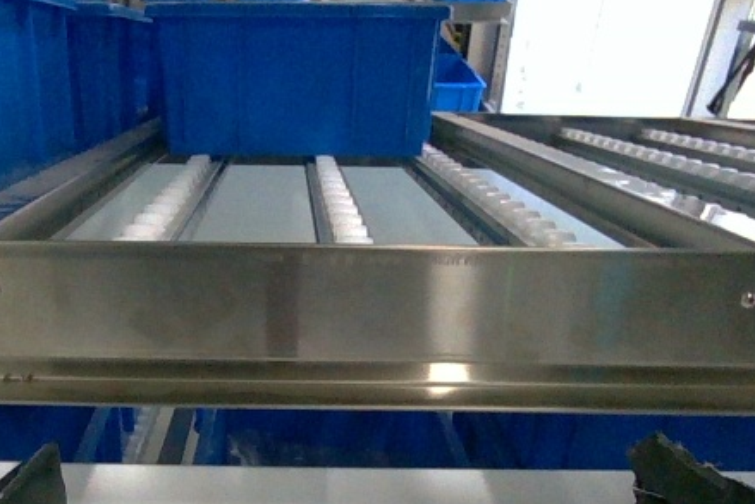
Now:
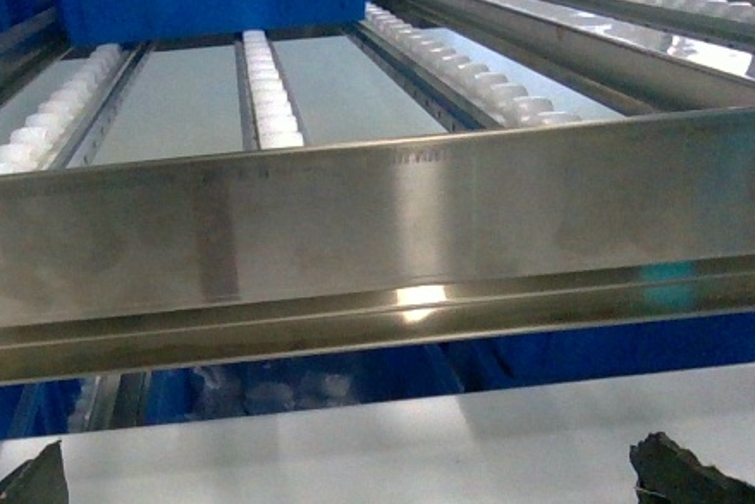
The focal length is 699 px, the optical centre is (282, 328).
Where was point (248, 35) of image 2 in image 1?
[320, 159]
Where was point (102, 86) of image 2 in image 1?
[197, 188]
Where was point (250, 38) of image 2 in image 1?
[322, 162]
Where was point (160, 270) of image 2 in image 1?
[259, 327]
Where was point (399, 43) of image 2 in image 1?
[450, 178]
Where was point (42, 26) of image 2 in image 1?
[149, 134]
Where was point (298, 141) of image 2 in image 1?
[368, 245]
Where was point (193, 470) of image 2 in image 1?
out of view
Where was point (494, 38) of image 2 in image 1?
[532, 182]
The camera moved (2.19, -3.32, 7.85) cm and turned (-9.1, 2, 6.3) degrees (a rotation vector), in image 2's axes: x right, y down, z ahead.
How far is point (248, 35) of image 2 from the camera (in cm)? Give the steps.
Match in image 1: (320, 159)
Lens distortion: small
Without the rotation = (320, 159) rotated by (9.1, -2, -6.3) degrees = (271, 34)
Disparity in x = 271 - 248 = 23 px
Pixels from centre = 271 - 282 = -11 px
Depth = (focal length · move right - pixels from centre · move ahead) / disparity = (699 · 2.19 - (-11) · 7.85) / 23 = (1530.81 - (-86.35)) / 23 = 1617.16 / 23 = 70.3 cm
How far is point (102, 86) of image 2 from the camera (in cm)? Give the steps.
Match in image 1: (197, 188)
Lens distortion: small
Without the rotation = (197, 188) rotated by (9.1, -2, -6.3) degrees = (146, 79)
Disparity in x = 146 - 102 = 44 px
Pixels from centre = 146 - 282 = -136 px
Depth = (focal length · move right - pixels from centre · move ahead) / disparity = (699 · 2.19 - (-136) · 7.85) / 44 = (1530.81 - (-1067.6)) / 44 = 2598.41 / 44 = 59.1 cm
